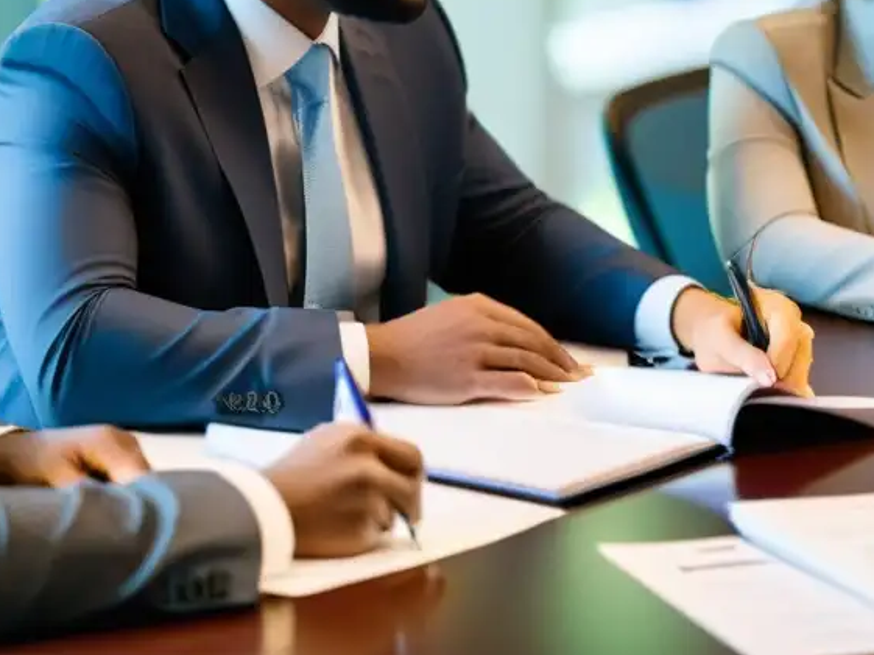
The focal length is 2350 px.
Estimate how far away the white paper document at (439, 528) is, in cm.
201.6
